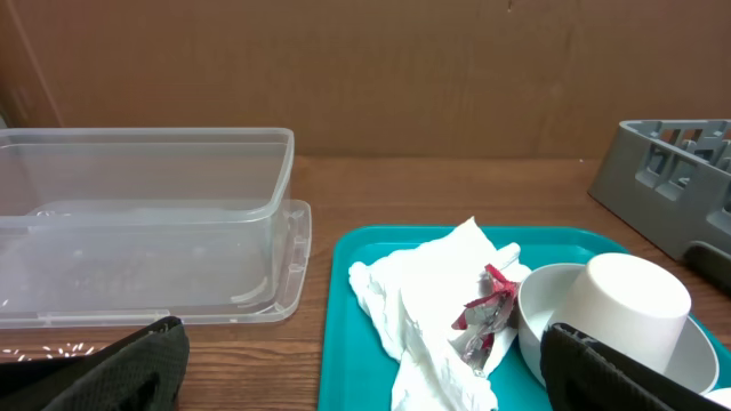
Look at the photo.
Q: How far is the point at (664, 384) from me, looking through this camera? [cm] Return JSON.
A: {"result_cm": 6.3}
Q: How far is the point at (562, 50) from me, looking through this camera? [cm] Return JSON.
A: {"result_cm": 54.0}
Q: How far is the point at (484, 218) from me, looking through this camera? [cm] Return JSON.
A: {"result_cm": 45.7}
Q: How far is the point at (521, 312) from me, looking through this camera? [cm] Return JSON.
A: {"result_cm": 26.4}
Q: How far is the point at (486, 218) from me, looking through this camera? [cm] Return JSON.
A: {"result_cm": 45.7}
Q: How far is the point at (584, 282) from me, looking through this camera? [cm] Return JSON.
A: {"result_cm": 24.2}
